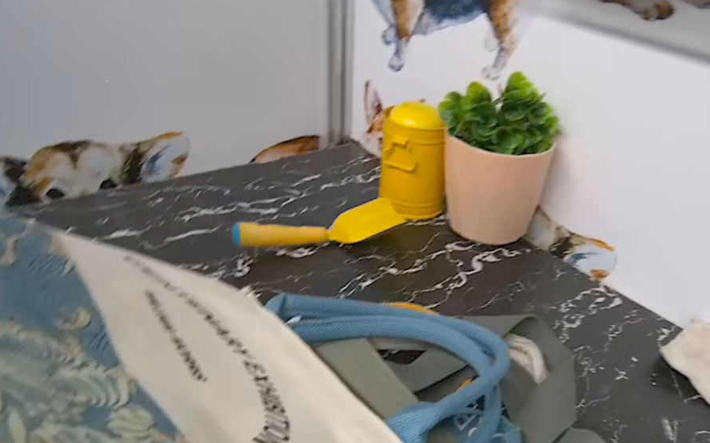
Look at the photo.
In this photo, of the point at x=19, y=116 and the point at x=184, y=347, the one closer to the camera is the point at x=184, y=347.
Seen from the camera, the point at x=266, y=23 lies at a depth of 0.869 m.
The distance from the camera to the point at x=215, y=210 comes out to 0.716 m.
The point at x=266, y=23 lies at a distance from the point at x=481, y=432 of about 0.699 m.
